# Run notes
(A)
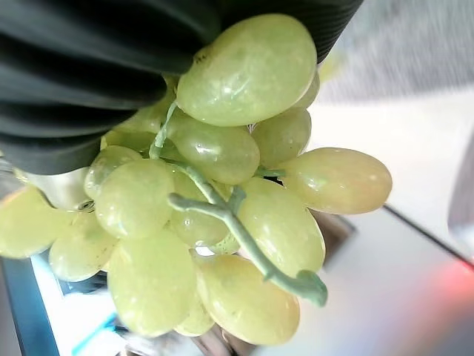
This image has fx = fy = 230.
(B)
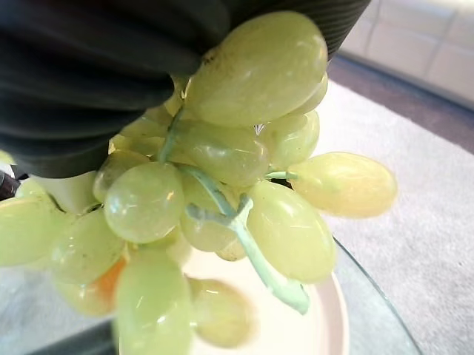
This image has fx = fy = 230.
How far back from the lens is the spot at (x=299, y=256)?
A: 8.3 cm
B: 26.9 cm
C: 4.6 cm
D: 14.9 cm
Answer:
A
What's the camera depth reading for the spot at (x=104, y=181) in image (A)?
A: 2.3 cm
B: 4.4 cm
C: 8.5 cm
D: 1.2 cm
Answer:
C
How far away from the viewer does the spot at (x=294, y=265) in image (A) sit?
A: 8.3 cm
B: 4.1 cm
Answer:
A
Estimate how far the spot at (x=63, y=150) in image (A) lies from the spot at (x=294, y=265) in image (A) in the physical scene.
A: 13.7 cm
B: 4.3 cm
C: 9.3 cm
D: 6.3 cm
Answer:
C
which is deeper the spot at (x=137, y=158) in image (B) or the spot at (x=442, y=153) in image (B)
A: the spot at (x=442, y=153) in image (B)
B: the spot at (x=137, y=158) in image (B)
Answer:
A
